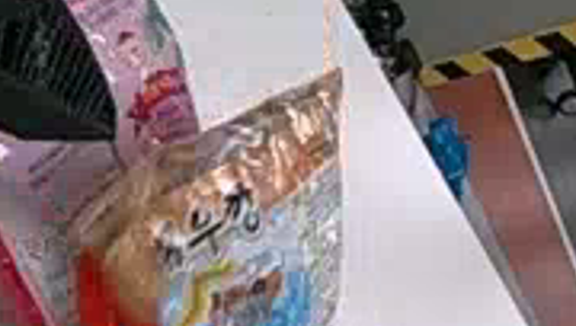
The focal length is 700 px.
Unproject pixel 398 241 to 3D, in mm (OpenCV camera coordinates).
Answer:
(96, 68, 597)

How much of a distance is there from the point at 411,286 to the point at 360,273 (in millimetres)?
90

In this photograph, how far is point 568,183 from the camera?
4.351 m

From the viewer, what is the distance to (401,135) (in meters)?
0.646

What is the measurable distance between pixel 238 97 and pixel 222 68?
0.81 inches

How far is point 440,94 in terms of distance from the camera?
108.70 inches

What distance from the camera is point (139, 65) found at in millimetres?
302

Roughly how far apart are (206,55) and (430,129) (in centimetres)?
210.1

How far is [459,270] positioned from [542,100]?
3.708m

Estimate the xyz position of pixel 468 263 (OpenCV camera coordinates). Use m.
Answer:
(0.197, 0.110, 0.738)

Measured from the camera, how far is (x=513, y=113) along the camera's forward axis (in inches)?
138.39

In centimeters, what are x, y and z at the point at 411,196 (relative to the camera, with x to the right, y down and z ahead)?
(11.4, 3.1, 63.6)

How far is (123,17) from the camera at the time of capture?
302mm

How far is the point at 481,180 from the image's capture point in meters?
3.029

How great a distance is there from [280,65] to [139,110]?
20.2 cm

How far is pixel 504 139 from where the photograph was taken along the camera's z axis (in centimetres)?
338.3

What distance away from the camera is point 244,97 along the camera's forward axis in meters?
0.445
